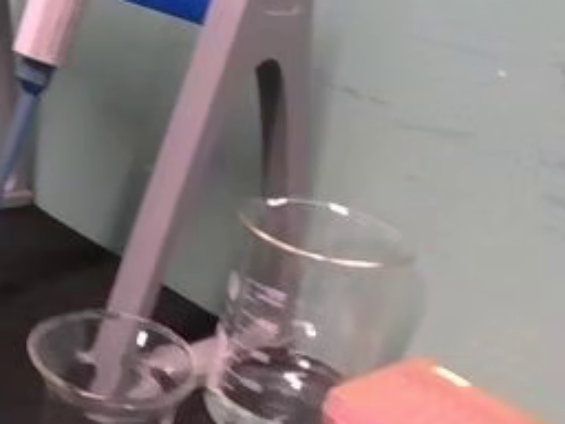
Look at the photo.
- What is the depth value of the spot at column 274, row 7? Reply in plain English.
- The spot at column 274, row 7 sits about 17.1 in away.
- Find out if the spot at column 20, row 237 is farther than 10 in from the camera
Reply YES or NO.
- YES
- what is distance of the spot at column 232, row 290 to the camera
Reply in plain English.
- Close to 17.9 in.
- How far apart are the spot at column 274, row 7 and the spot at column 153, row 193 in real space, point to point? Reply in plain English.
- ~4.3 in
